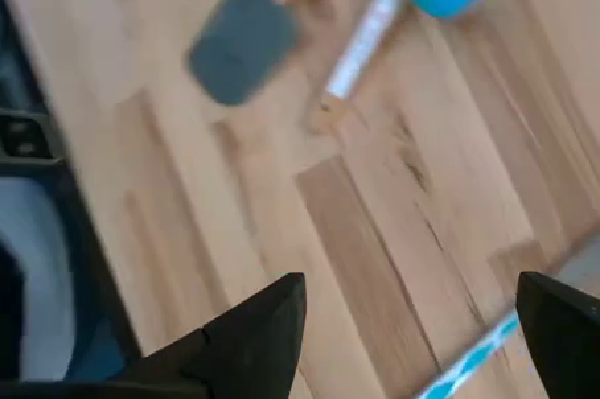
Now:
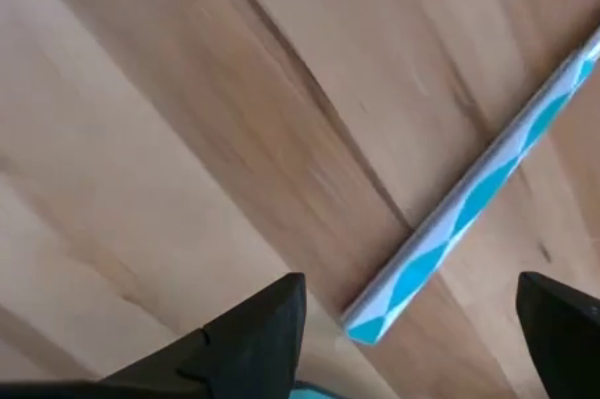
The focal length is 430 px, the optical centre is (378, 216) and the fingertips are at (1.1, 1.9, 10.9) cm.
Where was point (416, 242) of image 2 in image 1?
[441, 376]
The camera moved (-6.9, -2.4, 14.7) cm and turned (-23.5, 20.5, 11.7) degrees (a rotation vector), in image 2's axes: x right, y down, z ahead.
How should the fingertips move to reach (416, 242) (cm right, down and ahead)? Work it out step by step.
Same point in image 1: (441, 376)
Lens distortion: small
With the camera's turn undone = (441, 376) rotated by (23.5, -20.5, -11.7) degrees = (297, 193)
Disparity in x = 297 − 416 = -119 px
Pixels from centre = 297 − 378 = -81 px
Depth = (focal length × move right − pixels from centre × move ahead) ÷ disparity = (430 × (-6.9) − (-81) × 14.7) ÷ (-119) = (-2967 − (-1190.7)) ÷ (-119) = -1776.3 ÷ (-119) = 14.9 cm
Right of the camera = (x − centre x) × depth ÷ focal length = (416 − 378) × 14.9 ÷ 430 = 1.3 cm
Down from the camera = (y − centre y) × depth ÷ focal length = (242 − 216) × 14.9 ÷ 430 = 0.9 cm
From the fingertips = (right, down, depth) − fingertips = (1.3, 0.9, 14.9) − (1.1, 1.9, 10.9) = (0.2, -1.0, 4.0) cm
Is that point where the fingertips would close? no
